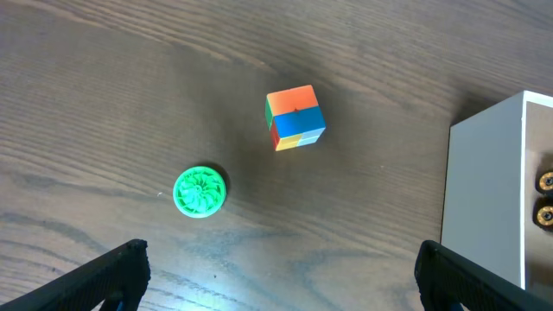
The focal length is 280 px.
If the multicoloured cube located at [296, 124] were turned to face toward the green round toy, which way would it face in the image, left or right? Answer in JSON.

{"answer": "left"}

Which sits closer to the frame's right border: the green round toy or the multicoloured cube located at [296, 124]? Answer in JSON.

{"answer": "the multicoloured cube"}

